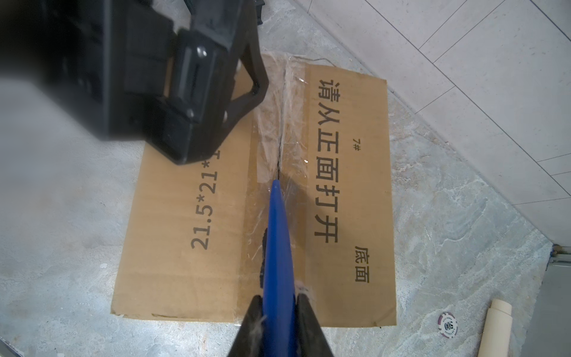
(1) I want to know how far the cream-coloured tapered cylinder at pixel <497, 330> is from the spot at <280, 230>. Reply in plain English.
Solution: The distance from the cream-coloured tapered cylinder at pixel <497, 330> to the spot at <280, 230> is 527 mm.
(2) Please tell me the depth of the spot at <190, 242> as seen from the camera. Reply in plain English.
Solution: From the viewpoint of this photo, the spot at <190, 242> is 143 mm away.
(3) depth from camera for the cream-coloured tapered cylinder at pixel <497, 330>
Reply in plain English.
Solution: The depth of the cream-coloured tapered cylinder at pixel <497, 330> is 363 mm.
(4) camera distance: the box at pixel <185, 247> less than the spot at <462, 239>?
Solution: Yep
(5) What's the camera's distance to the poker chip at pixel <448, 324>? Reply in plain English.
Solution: In camera coordinates, the poker chip at pixel <448, 324> has a depth of 372 mm.
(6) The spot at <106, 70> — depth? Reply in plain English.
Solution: In this image, the depth of the spot at <106, 70> is roughly 64 mm.
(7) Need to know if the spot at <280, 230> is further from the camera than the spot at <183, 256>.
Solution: Nope
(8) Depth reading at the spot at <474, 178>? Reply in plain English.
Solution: The spot at <474, 178> lies at roughly 447 mm from the camera.
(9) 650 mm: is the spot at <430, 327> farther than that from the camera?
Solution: Nope
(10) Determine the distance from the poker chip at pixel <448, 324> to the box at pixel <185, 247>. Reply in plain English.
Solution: A straight line from the poker chip at pixel <448, 324> to the box at pixel <185, 247> would be 489 mm long.
